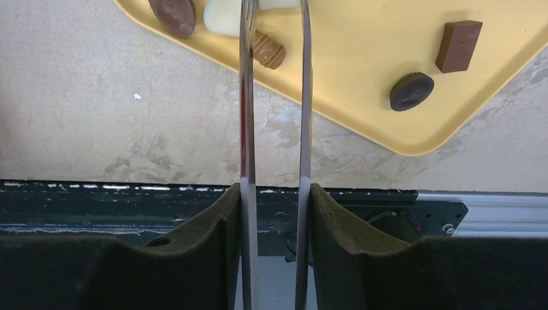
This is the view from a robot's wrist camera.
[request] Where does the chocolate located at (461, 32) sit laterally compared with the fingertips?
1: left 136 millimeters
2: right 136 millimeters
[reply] 2
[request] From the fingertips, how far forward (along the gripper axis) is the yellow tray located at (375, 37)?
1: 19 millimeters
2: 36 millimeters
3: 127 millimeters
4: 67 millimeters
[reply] 3
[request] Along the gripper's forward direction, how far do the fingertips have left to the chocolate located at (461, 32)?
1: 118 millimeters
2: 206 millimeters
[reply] 1
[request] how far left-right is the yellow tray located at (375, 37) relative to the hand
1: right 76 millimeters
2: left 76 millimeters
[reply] 1
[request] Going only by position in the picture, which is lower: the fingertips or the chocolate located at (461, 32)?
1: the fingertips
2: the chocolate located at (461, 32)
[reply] 1
